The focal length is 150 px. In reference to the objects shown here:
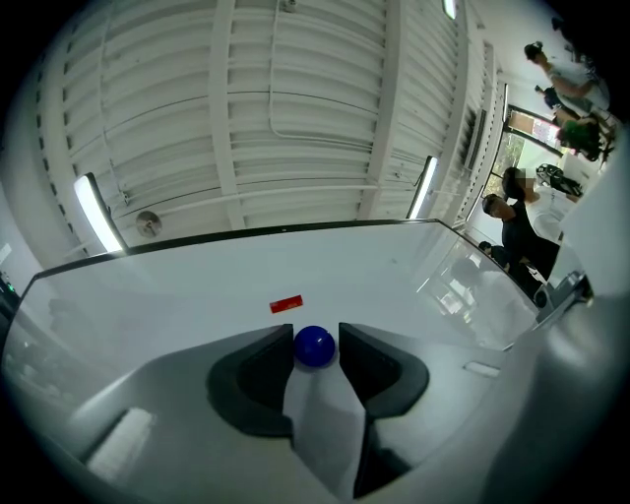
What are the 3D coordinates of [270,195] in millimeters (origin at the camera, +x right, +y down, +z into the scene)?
(-410, -525, 1328)

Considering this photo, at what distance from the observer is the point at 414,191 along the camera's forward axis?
6.721 ft

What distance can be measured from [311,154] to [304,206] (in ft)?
1.76

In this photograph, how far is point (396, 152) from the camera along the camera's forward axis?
59.12 inches

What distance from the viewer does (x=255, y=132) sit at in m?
0.93

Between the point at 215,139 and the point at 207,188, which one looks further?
the point at 207,188

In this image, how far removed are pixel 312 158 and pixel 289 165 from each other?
0.736ft

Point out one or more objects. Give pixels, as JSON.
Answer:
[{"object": "small red strip", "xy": [285, 305]}]

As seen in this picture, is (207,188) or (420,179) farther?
(420,179)

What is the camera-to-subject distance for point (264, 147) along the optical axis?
1027 millimetres

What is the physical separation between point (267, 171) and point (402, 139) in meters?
1.66

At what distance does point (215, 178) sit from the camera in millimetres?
1023

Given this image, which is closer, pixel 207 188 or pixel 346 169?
pixel 207 188

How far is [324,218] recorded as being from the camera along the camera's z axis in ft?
5.80

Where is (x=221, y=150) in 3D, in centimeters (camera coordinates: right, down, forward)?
(-61.6, -67.9, 79.3)

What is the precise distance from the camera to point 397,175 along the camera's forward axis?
5.695 feet

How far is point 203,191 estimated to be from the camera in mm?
1037

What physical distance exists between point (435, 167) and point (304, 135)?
1541 mm
